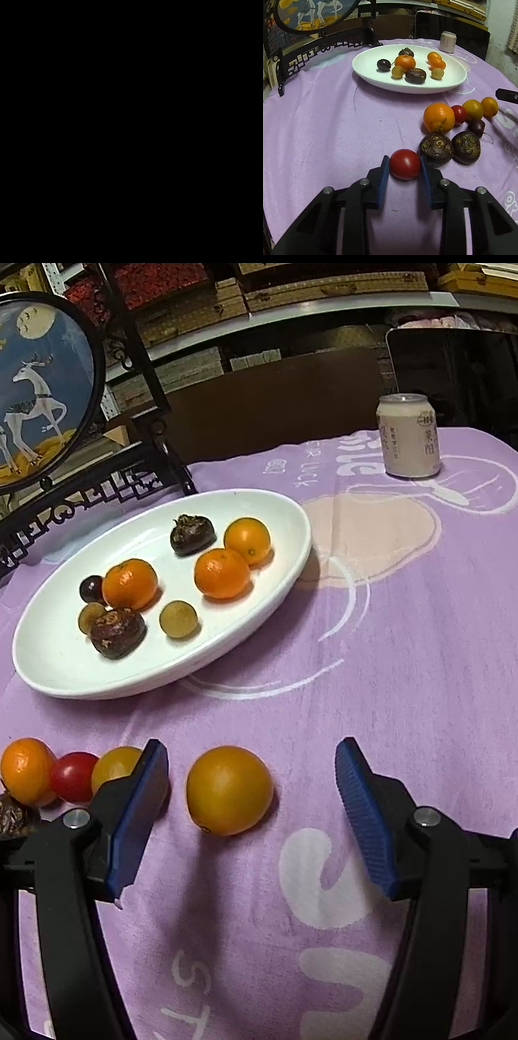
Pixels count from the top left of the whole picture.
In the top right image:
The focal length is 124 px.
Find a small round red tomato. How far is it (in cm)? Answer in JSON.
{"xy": [404, 167], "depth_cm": 10.6}
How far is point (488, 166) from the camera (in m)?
0.13
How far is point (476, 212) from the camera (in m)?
0.05
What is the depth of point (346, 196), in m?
0.07
